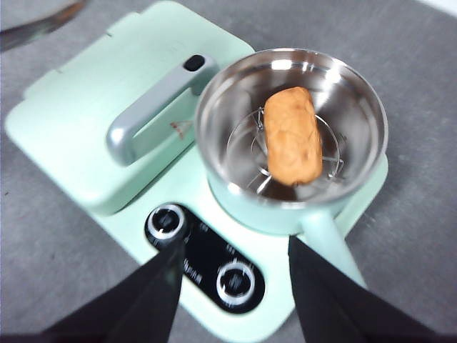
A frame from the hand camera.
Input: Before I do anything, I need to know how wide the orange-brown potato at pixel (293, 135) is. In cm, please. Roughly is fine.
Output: 4 cm
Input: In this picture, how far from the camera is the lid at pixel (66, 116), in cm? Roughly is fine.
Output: 33 cm
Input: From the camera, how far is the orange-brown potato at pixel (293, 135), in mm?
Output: 262 mm
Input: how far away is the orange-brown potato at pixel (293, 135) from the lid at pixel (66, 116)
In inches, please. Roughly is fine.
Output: 9 in
